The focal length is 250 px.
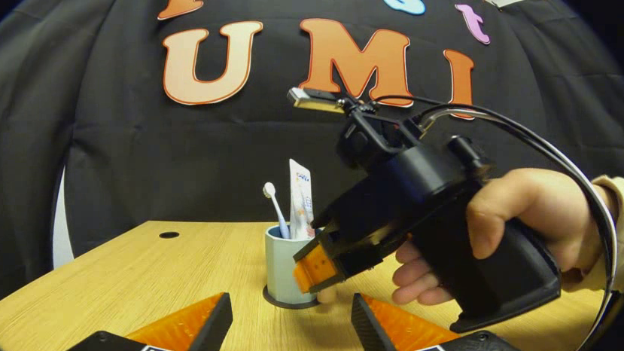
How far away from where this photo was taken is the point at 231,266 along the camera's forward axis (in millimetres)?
393

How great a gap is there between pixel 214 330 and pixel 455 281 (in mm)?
168

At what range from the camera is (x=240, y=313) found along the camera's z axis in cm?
25.1

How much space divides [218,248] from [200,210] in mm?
244

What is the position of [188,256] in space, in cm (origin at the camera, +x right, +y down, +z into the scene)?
(-24.7, 18.4, 41.4)

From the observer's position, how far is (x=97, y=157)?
478mm

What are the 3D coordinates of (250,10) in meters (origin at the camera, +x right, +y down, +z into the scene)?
(-0.184, -0.632, 0.603)

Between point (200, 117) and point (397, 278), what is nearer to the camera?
point (397, 278)

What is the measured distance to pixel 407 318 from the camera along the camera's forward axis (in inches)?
4.07

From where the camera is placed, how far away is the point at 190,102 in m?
0.62

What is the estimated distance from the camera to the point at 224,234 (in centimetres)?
57.9

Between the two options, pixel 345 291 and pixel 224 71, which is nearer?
pixel 345 291

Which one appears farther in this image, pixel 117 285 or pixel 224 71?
pixel 224 71

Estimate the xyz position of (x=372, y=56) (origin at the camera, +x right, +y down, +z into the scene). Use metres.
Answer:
(0.205, -0.442, 0.688)

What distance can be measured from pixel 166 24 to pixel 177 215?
75.5 centimetres

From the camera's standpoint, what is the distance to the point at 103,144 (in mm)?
493

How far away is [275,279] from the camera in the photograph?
0.932ft

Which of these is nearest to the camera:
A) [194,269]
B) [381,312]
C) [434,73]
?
[381,312]

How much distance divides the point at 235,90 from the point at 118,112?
37.3cm

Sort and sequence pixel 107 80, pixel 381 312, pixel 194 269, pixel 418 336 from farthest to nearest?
pixel 107 80 → pixel 194 269 → pixel 381 312 → pixel 418 336

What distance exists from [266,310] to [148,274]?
0.23m

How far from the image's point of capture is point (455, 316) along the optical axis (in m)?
0.23

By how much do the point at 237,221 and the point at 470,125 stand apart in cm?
95.6
